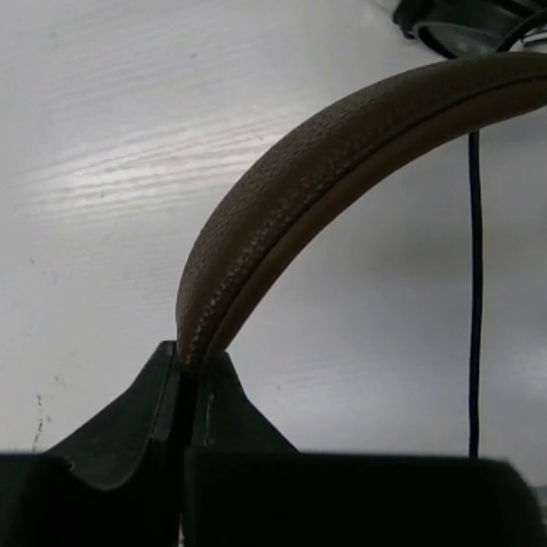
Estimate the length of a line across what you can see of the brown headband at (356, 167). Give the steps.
True span ≈ 8.3 cm
Edges: (177, 299), (514, 53)
Apparent span = √((514 − 177)² + (299 − 53)²) = 417 px
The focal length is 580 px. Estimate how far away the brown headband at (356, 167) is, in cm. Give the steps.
Distance = focal length × true span ÷ apparent span = 580 × 8.3 ÷ 417 = 11.5 cm
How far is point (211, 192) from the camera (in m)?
0.31
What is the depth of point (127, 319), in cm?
33.8
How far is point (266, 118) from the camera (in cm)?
30.0
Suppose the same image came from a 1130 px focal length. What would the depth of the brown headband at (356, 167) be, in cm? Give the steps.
Distance = focal length × true span ÷ apparent span = 1130 × 8.3 ÷ 417 = 22.5 cm
